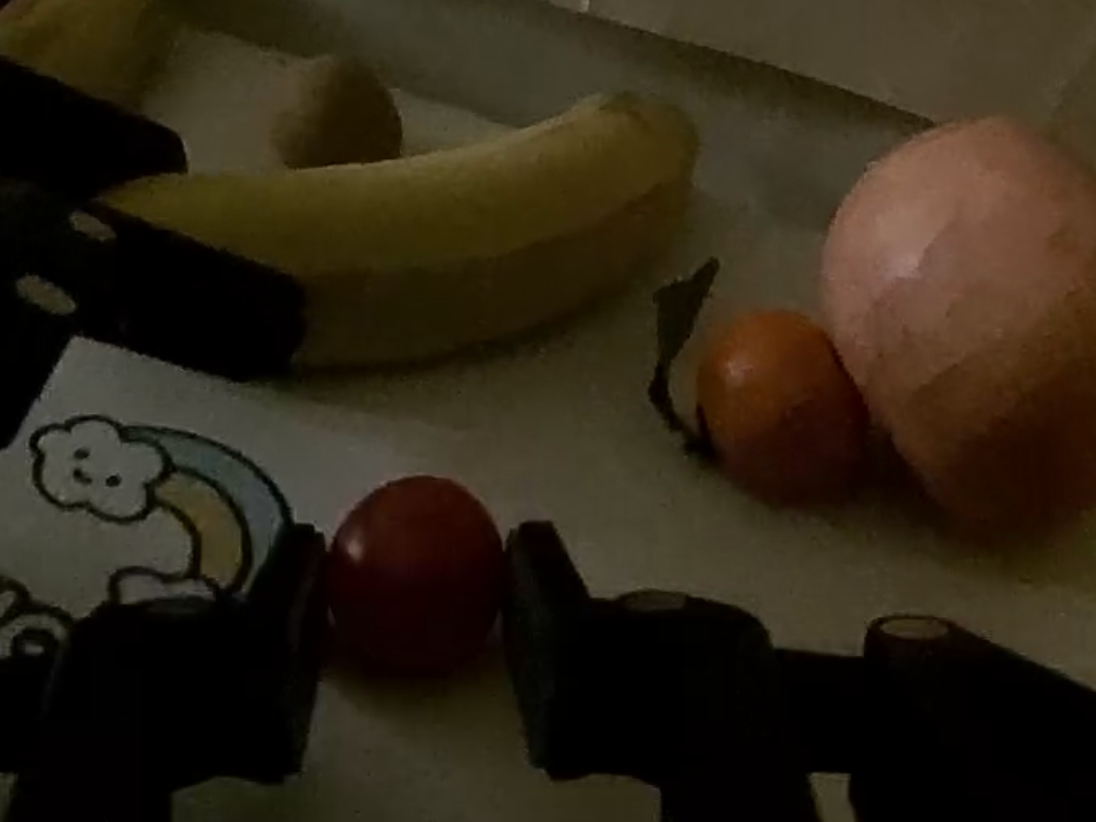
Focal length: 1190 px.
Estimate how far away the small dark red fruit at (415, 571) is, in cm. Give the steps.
Physical size ≈ 2.8 cm
Edges: (410, 682), (420, 476)
Size in the image = sqrt((420 - 410)^2 + (682 - 476)^2) = 206 px
Distance from the camera = focal length * physical size / size in the image = 1190 * 2.8 / 206 = 16.2 cm
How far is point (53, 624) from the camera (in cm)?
16.6
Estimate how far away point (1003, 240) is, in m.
0.161
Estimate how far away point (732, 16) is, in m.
0.240
